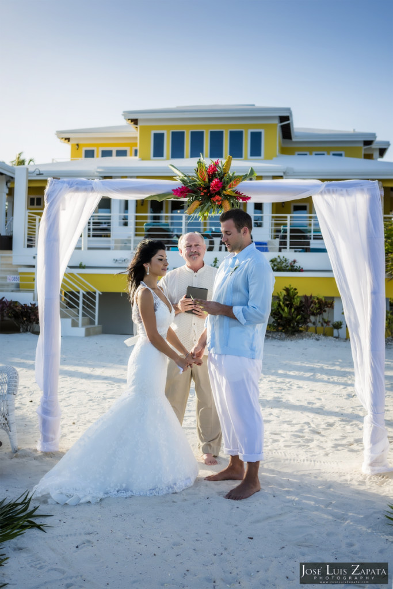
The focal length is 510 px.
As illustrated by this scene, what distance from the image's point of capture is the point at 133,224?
16750 mm

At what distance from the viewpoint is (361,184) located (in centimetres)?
477

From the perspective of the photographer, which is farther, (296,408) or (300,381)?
(300,381)

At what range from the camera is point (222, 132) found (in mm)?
20797

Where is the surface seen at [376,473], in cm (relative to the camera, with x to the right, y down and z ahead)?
(161, 160, 455)

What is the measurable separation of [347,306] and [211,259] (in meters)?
10.2

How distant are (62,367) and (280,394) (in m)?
4.20

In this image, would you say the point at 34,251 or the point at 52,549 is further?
the point at 34,251

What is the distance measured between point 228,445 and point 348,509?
1075mm

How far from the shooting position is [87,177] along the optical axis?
749 inches

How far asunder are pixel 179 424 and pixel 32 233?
1649cm

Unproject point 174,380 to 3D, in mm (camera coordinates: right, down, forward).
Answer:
(-224, 860, 5066)

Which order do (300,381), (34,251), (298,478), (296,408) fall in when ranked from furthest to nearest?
1. (34,251)
2. (300,381)
3. (296,408)
4. (298,478)

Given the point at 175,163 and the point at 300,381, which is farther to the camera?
the point at 175,163

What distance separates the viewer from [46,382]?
201 inches

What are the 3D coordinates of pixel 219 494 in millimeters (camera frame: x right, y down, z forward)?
(184, 1602, 4047)

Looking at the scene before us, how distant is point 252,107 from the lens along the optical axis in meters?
20.0

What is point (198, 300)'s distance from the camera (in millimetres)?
4172

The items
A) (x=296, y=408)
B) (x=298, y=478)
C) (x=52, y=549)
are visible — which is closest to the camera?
(x=52, y=549)

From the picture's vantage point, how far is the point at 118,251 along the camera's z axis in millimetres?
15695

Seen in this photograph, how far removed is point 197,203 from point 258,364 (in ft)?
5.72

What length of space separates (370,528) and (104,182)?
12.6ft

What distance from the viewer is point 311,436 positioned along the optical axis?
5758 mm
